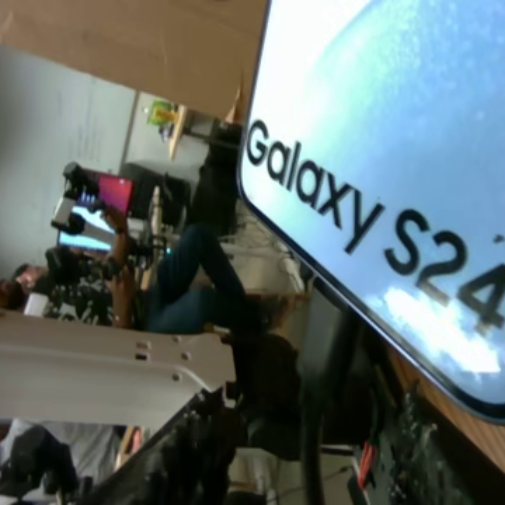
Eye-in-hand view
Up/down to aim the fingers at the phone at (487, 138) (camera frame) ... up
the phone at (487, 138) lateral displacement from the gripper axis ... 2 centimetres to the right
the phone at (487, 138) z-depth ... 5 centimetres
